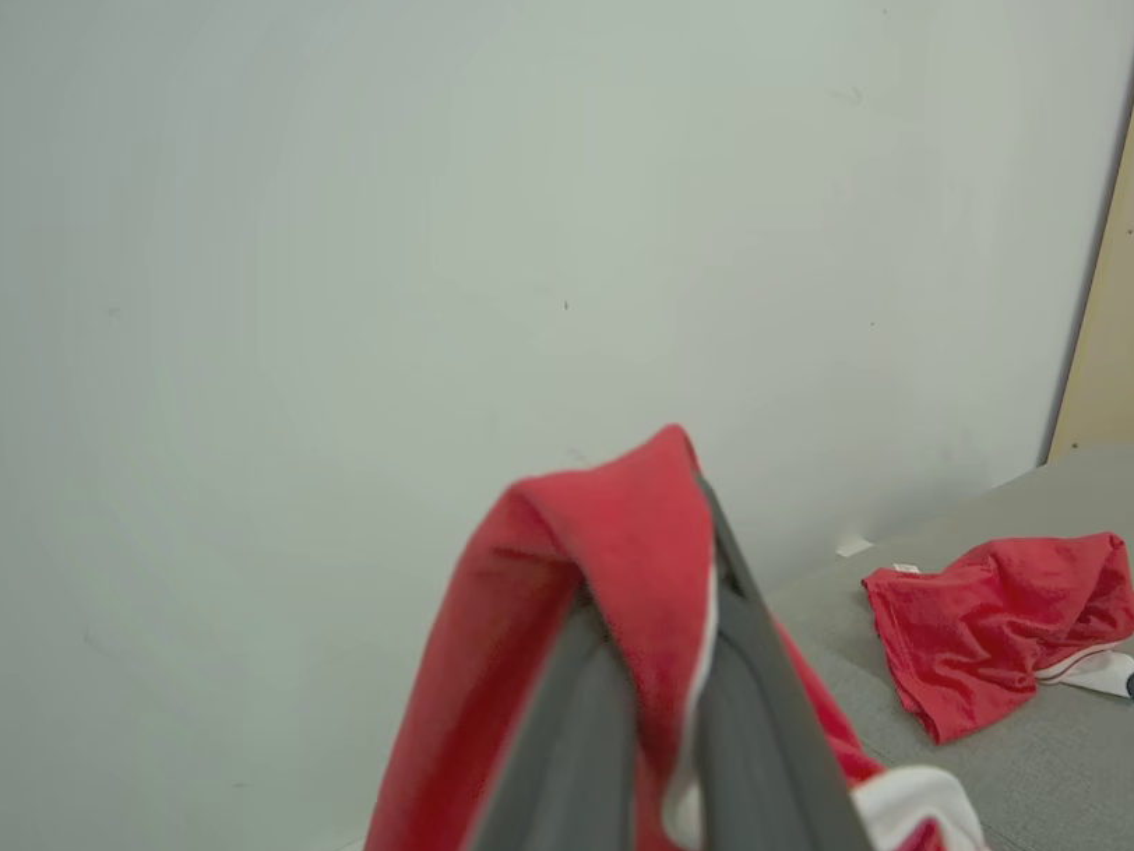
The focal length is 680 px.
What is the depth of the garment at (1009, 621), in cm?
52.6
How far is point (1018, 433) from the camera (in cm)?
153.3
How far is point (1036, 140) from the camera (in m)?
1.173
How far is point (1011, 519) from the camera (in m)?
0.807
